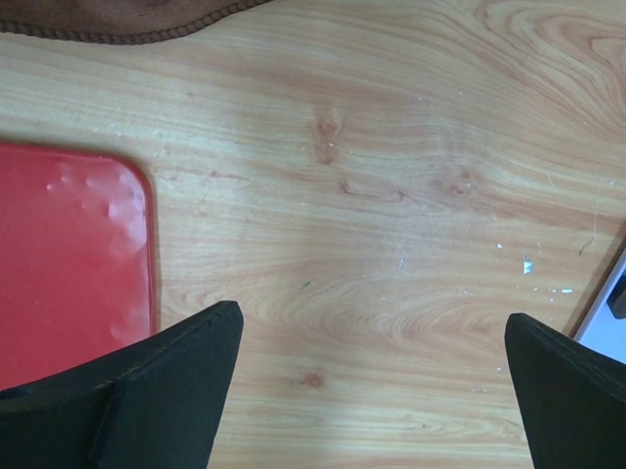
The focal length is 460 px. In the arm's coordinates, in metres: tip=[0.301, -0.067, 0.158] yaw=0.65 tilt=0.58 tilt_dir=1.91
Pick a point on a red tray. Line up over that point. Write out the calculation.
Red tray: pixel (35, 301)
Going straight down, the gripper lands at: (328, 214)
Error right in the picture: about -0.177 m
Error up in the picture: about -0.049 m
Picture right, in the arm's axes = (cos(yaw), sin(yaw)) = (cos(0.65), sin(0.65)) = (0.796, 0.605)
Picture up, in the arm's axes = (-sin(yaw), cos(yaw)) = (-0.605, 0.796)
Move = error right * picture right + error up * picture up = -0.177 * (0.796, 0.605) + (-0.049) * (-0.605, 0.796) = (-0.111, -0.146) m
New position = tip + move = (0.301, -0.067) + (-0.111, -0.146) = (0.190, -0.213) m
Length of the move = sqrt((-0.111)^2 + (-0.146)^2) = 0.183 m
Lined up before moving (within 0.02 m)? 0.183 >= 0.02, so no
